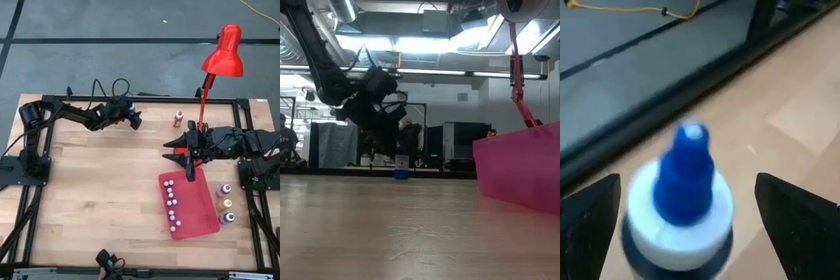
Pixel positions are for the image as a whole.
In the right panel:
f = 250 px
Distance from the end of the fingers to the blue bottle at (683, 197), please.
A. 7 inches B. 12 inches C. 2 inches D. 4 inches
C
